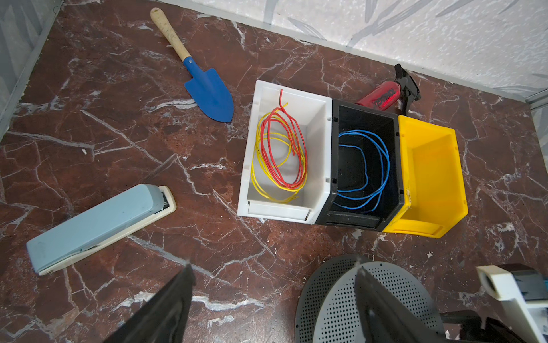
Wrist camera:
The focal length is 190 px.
Taking x as the pixel column, increasing rightward, which object would argmin over x return: the red spray bottle at (382, 95) or the stapler?
=> the stapler
Suppose someone rolled the red spray bottle at (382, 95) directly at the stapler. Would it head toward the right or left of the photo?
=> left
Turn this picture through a full turn: is the yellow bin at (429, 178) then on the left or right of it?
=> right
If the stapler were perfectly sharp in this shot, would any blur on the red spray bottle at (382, 95) come from it being behind the focus or in front of the focus?
=> behind the focus
Compared with the stapler, does the red spray bottle at (382, 95) need the focus ring turned more toward minimum focus?
=> no
